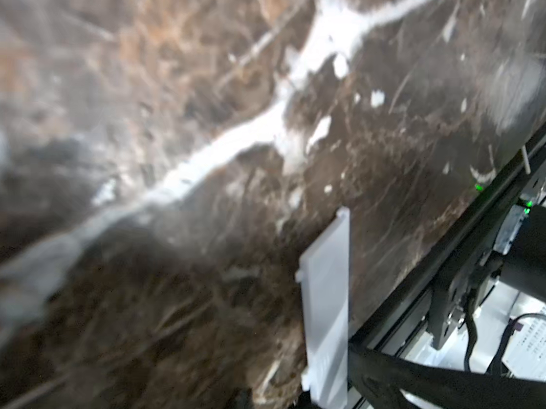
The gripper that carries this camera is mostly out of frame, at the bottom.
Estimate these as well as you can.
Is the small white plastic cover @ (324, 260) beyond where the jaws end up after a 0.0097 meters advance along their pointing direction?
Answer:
Yep.
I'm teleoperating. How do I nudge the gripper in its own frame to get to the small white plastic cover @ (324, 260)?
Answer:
0.004 meters to the right; 0.031 meters up; 0.022 meters forward.
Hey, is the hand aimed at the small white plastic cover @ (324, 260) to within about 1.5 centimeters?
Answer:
Nope.
